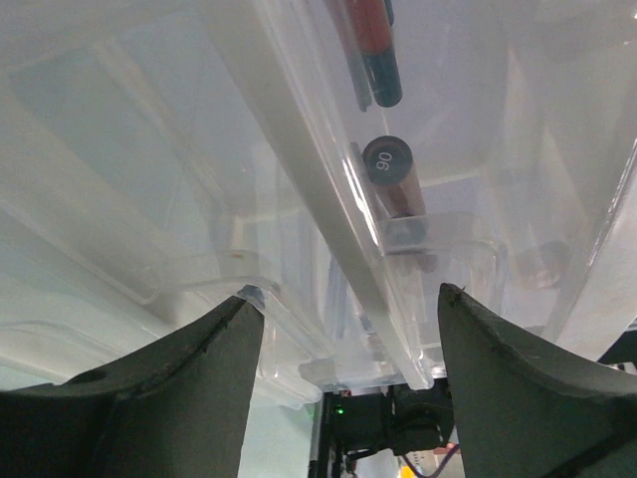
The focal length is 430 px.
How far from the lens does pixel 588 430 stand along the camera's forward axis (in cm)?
5.1

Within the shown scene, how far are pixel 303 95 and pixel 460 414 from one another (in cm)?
9.4

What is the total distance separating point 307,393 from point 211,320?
13.9cm

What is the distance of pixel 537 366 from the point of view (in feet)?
0.24

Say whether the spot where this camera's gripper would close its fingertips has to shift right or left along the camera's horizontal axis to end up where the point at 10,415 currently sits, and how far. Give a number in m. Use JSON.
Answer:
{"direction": "left", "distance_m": 0.043}

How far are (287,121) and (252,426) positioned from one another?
31.0cm

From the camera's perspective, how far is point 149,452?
0.228 feet

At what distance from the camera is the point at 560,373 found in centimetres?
6.9

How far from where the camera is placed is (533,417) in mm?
66

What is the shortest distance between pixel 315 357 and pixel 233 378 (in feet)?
0.28

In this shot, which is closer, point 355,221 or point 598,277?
point 355,221

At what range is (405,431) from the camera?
0.46 m

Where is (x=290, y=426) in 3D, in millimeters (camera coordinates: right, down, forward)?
(-26, 177, 406)

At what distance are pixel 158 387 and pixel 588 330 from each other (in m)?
0.15

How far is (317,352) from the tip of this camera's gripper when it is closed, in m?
0.06

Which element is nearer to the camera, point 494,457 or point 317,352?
point 494,457

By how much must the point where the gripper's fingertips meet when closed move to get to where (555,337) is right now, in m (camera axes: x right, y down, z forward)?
(0.079, 0.019, 0.006)

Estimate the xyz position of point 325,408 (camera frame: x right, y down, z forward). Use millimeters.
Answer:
(9, 196, 494)

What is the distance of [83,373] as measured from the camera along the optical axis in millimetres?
83

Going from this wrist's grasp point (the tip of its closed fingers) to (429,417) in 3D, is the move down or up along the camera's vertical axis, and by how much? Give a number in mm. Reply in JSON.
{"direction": "down", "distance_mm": 179}

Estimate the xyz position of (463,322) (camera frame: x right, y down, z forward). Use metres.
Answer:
(0.038, 0.022, 0.110)

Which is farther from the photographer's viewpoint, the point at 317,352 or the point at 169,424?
the point at 317,352

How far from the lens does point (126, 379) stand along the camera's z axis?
73 millimetres

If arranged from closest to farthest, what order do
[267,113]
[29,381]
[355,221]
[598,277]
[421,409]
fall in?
1. [267,113]
2. [355,221]
3. [598,277]
4. [29,381]
5. [421,409]

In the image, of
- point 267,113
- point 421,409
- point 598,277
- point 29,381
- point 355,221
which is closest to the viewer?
point 267,113

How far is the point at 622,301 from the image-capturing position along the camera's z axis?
130mm

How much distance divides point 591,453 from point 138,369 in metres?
0.07
